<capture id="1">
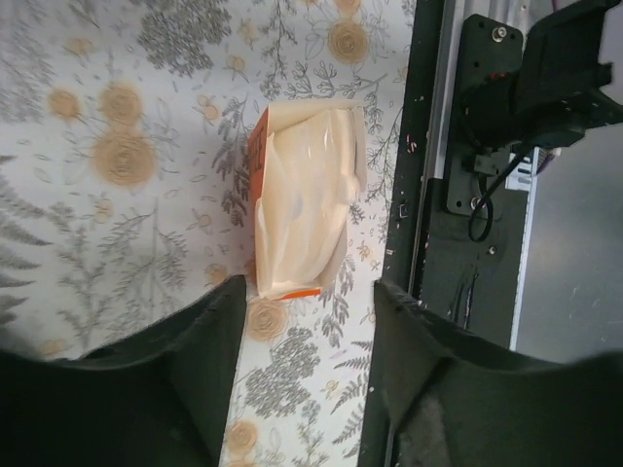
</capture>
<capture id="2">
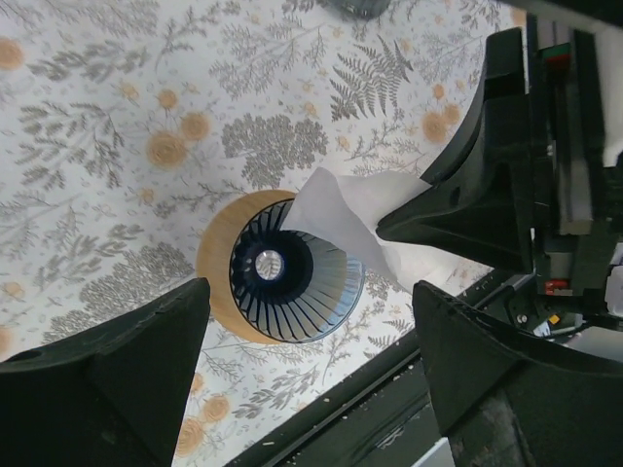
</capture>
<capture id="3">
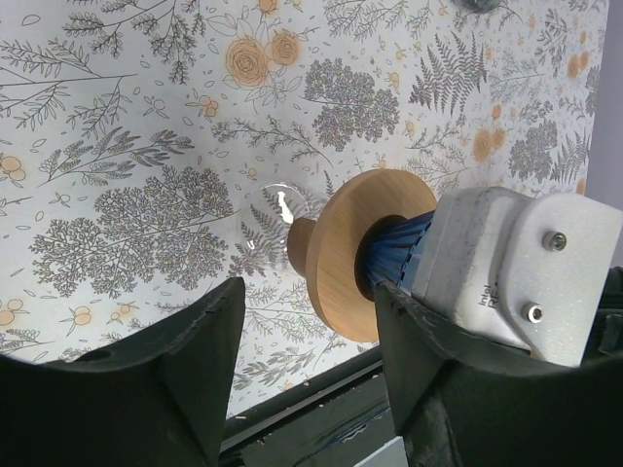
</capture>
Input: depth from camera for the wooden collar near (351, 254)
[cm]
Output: 23.9
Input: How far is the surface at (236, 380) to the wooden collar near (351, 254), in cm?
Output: 21.9
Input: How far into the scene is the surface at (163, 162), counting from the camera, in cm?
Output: 30.2
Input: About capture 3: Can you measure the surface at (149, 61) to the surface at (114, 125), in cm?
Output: 5.5
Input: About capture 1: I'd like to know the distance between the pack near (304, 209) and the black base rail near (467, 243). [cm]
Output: 22.7
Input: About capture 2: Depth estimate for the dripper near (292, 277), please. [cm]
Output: 31.0
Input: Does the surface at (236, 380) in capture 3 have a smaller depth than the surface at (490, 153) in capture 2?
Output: no
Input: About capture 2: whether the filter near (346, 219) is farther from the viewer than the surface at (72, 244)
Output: no
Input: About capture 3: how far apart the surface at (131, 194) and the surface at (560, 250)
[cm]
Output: 28.5
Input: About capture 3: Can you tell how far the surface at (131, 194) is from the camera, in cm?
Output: 29.3
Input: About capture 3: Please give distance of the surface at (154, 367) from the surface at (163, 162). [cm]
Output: 26.7
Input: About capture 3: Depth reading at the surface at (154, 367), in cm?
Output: 6.5
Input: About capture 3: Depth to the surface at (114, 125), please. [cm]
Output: 27.8
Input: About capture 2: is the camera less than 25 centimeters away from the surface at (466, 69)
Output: no
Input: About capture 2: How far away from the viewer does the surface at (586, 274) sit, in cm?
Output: 14.1
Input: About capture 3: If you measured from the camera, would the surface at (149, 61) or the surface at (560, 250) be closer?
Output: surface at (560, 250)
